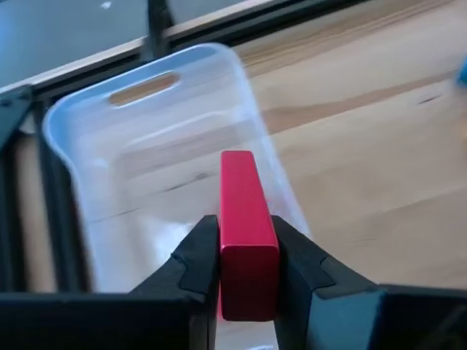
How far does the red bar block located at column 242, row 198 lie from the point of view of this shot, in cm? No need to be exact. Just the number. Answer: 10
